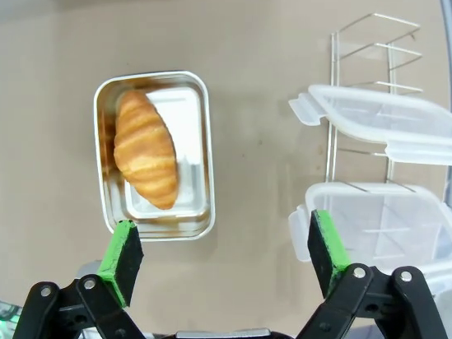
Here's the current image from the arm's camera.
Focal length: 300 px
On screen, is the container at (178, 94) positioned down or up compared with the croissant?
Up
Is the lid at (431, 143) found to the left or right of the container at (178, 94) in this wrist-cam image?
Right
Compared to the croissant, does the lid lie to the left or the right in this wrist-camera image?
Right
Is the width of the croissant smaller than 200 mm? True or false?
True
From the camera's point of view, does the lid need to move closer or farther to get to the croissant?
Farther
